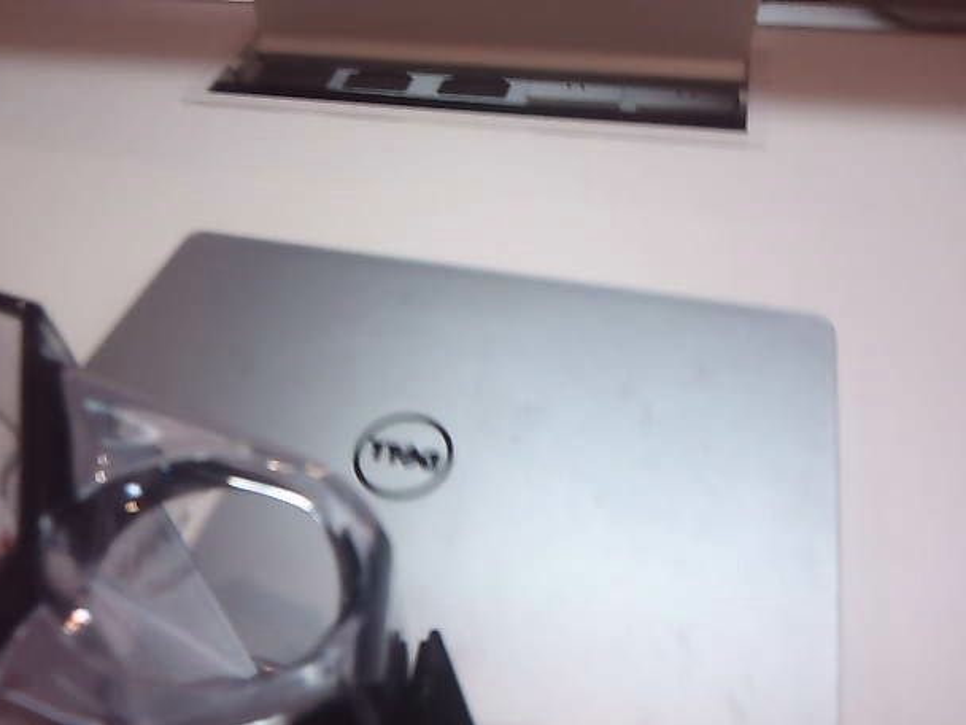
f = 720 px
(1) How far is the laptop at (593,469) in front of your fingers, counting only the gripper's forward direction?
(A) 15.7cm (B) 29.6cm
Solution: A
(2) How far does the laptop at (593,469) sit to either side of the jaws?
(A) left: 5.4cm (B) right: 5.4cm
Solution: B
